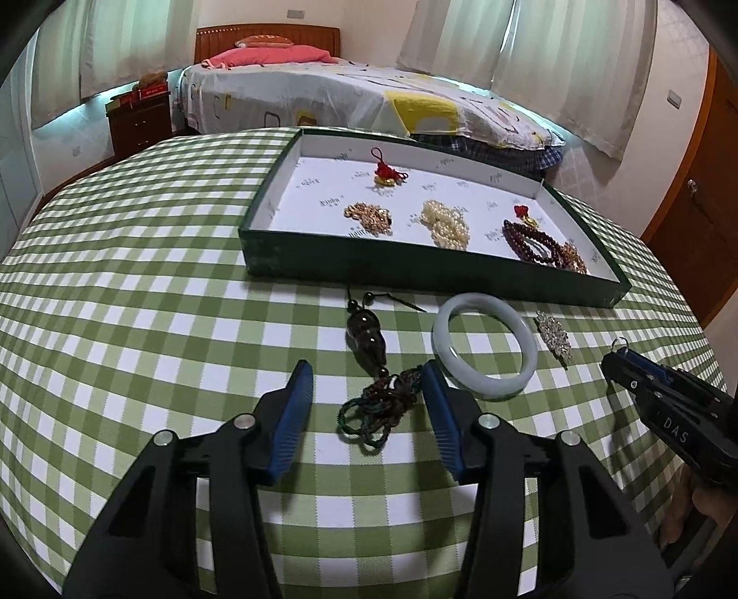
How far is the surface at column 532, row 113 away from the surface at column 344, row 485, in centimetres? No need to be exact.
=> 186 centimetres
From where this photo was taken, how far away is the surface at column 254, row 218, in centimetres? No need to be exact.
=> 16 centimetres
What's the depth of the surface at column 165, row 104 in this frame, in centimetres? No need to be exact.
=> 115 centimetres
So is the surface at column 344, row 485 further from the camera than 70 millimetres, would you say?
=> yep
